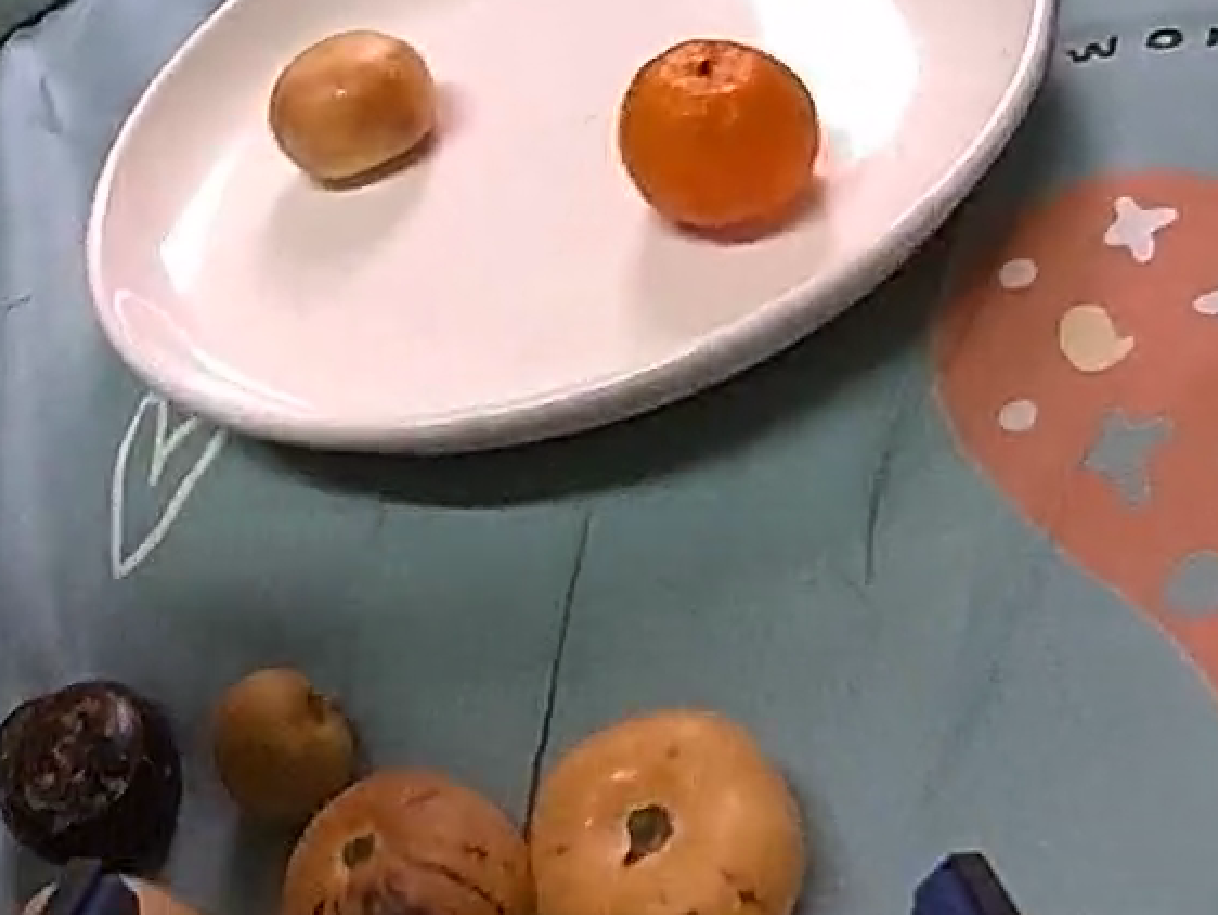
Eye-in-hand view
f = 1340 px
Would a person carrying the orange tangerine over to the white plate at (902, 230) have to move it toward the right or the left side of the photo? right
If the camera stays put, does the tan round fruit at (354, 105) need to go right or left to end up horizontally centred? right
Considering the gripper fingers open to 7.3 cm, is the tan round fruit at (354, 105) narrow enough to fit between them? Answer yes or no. yes
